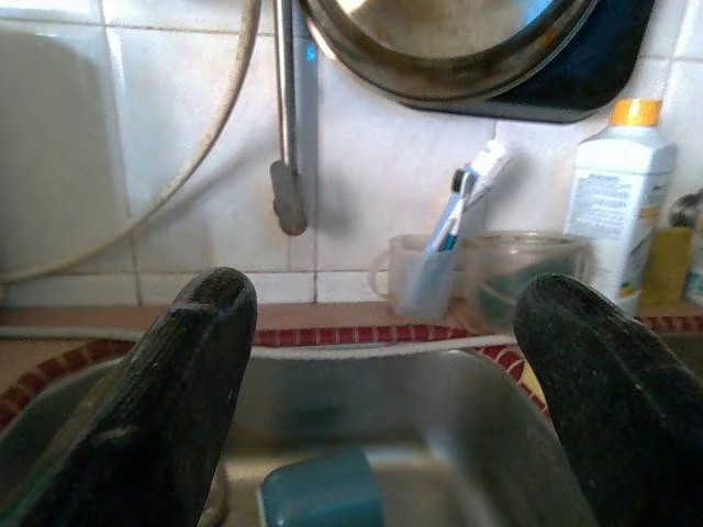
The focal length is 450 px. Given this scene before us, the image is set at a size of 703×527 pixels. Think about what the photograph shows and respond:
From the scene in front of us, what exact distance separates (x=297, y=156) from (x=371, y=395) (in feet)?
0.813

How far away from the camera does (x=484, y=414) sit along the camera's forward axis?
0.412 metres

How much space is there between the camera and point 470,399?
425mm

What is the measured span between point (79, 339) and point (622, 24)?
0.574 meters

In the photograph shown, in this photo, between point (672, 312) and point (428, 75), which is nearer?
point (428, 75)

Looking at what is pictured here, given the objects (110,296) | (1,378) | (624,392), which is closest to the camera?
(624,392)

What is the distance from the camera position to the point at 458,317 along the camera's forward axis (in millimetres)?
465

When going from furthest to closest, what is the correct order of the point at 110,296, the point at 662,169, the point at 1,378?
1. the point at 110,296
2. the point at 662,169
3. the point at 1,378

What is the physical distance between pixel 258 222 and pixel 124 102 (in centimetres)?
16.6

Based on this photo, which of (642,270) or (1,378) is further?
(642,270)

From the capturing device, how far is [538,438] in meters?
0.340

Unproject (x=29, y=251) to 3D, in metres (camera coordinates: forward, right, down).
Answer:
(0.441, -0.324, -0.010)

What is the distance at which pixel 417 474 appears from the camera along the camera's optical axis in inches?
17.88

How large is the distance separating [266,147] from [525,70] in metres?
0.251

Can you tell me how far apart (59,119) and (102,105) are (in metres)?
0.041

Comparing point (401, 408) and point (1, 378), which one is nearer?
point (1, 378)

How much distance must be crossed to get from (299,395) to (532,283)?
37.8 centimetres

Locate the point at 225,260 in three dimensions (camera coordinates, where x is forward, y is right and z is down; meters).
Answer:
(0.475, -0.138, -0.002)

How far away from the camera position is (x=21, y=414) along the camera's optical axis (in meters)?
0.325

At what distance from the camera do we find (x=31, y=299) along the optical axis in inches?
17.94

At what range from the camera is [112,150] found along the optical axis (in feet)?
1.396

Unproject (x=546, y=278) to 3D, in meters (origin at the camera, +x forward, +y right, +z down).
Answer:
(0.097, 0.042, 0.004)

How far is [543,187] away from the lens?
498mm
